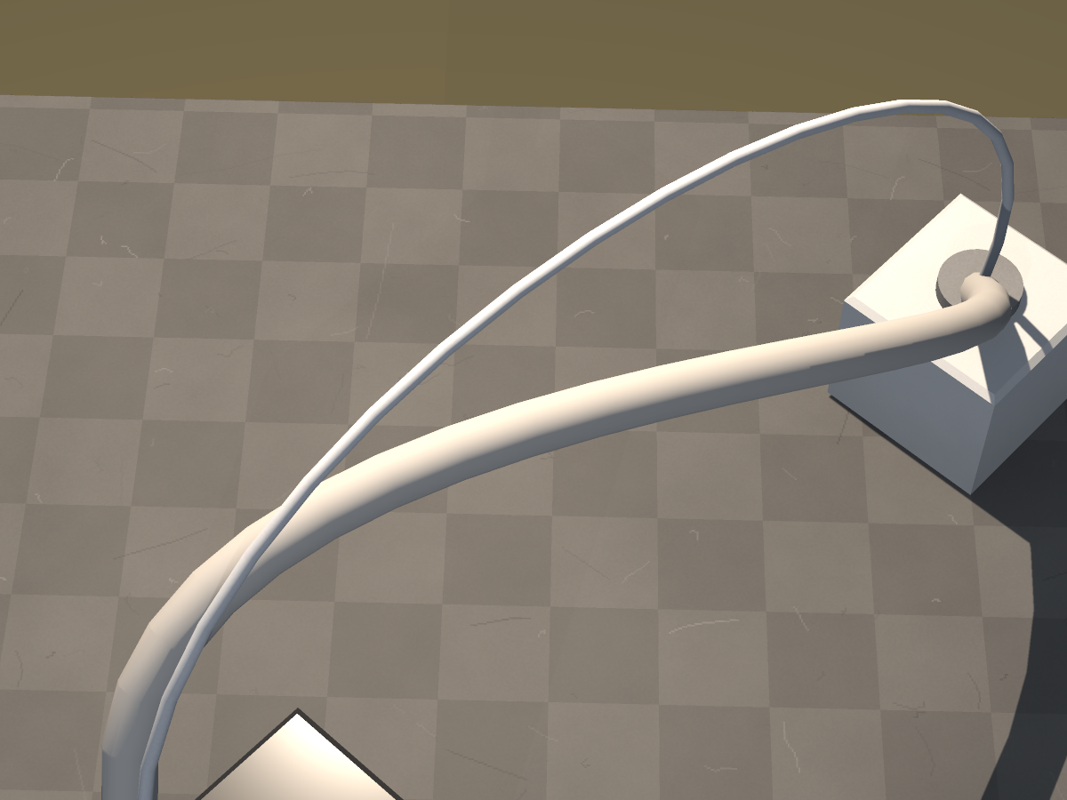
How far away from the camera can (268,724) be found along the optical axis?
752 mm

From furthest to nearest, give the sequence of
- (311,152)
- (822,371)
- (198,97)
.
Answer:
1. (198,97)
2. (311,152)
3. (822,371)

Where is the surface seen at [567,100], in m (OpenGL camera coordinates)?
(0.027, 0.241, -2.055)

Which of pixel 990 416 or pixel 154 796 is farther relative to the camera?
pixel 990 416

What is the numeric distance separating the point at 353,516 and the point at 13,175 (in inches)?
13.76

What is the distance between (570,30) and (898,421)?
4.387 ft

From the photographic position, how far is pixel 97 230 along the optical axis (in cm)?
85.9

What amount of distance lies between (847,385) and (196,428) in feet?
0.678

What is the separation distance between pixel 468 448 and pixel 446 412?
0.791 feet

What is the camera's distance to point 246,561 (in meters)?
0.543

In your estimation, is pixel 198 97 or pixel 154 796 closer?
pixel 154 796

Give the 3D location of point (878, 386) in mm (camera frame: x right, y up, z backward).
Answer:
(107, 4, -797)

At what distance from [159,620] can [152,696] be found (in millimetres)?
17

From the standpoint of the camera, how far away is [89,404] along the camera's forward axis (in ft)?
2.682

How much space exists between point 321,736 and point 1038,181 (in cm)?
36.8

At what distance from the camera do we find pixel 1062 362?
78.9cm

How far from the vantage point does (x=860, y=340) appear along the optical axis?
643 millimetres

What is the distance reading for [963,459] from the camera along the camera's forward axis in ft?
2.586

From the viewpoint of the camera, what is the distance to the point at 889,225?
0.863 metres

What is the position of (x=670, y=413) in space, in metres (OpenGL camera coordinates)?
(0.032, -0.003, -0.604)

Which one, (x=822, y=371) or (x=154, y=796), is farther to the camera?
(x=822, y=371)

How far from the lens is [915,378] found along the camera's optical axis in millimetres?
779

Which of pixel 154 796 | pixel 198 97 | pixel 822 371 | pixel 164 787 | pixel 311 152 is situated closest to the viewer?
pixel 154 796
